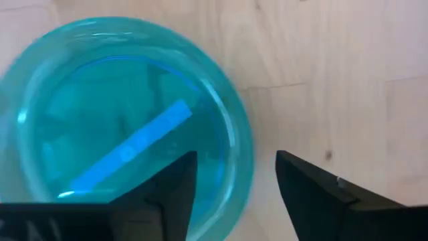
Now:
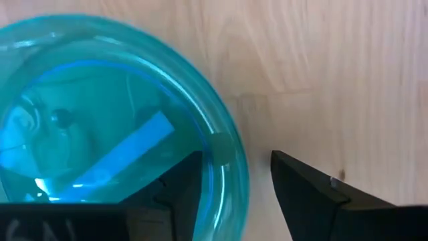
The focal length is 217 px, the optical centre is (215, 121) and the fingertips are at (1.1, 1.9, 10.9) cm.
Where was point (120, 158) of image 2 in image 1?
[138, 143]
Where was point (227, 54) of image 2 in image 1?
[238, 53]
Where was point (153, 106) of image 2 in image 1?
[177, 94]
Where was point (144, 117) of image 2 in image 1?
[166, 104]
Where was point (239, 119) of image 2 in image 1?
[246, 107]
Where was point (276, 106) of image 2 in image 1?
[276, 97]
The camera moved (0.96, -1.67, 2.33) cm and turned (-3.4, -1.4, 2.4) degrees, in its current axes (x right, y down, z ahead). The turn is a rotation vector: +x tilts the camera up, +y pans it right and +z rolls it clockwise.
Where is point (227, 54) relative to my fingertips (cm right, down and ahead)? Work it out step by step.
Match in image 1: (238, 53)
Lens distortion: small
With the camera's turn undone = (238, 53) rotated by (3.4, 1.4, -2.4) degrees = (241, 37)
Parallax in y = 37 − 54 = -17 px
Pixels from centre = 37 − 121 = -84 px
Depth = (focal length × move down − pixels from centre × move ahead) ÷ parallax = (217 × (-1.67) − (-84) × 2.33) ÷ (-17) = (-362.39 − (-195.72)) ÷ (-17) = -166.67 ÷ (-17) = 9.8 cm
Right of the camera = (x − centre x) × depth ÷ focal length = (227 − 215) × 9.8 ÷ 217 = 0.5 cm
Down from the camera = (y − centre y) × depth ÷ focal length = (54 − 121) × 9.8 ÷ 217 = -3.0 cm
Offset = (right, down, depth) − fingertips = (0.5, -3.0, 9.8) − (1.1, 1.9, 10.9) = (-0.6, -4.9, -1.1) cm
Would the fingertips close on that exact spot? no
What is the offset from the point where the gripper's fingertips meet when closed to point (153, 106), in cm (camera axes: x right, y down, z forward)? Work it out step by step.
Match in image 1: (177, 94)
Lens distortion: small
With the camera's turn undone = (177, 94) rotated by (3.4, 1.4, -2.4) degrees = (181, 82)
Parallax in x = 181 − 153 = 28 px
Pixels from centre = 181 − 215 = -34 px
Depth = (focal length × move right − pixels from centre × move ahead) ÷ parallax = (217 × 0.96 − (-34) × 2.33) ÷ 28 = (208.32 − (-79.22)) ÷ 28 = 287.54 ÷ 28 = 10.3 cm
Right of the camera = (x − centre x) × depth ÷ focal length = (153 − 215) × 10.3 ÷ 217 = -2.9 cm
Down from the camera = (y − centre y) × depth ÷ focal length = (106 − 121) × 10.3 ÷ 217 = -0.7 cm
Offset = (right, down, depth) − fingertips = (-2.9, -0.7, 10.3) − (1.1, 1.9, 10.9) = (-4.0, -2.6, -0.6) cm
Would the fingertips close on that exact spot? no
